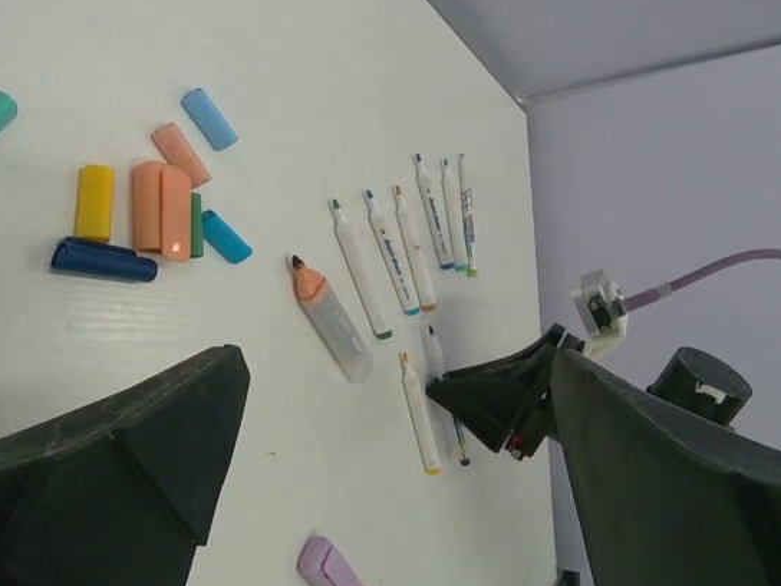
Taking the yellow cap at <96, 177> as reference, does the orange highlighter at <316, 298> lie to the right or left of it in the picture? Return JSON. Answer: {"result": "right"}
In the image, is the orange highlighter at <316, 298> down or up with respect to the yellow cap at <96, 177>? Return JSON. Answer: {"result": "down"}
Toward the yellow cap at <96, 177>: does the orange highlighter at <316, 298> go closer to the camera or farther from the camera? Return JSON. Answer: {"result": "closer"}
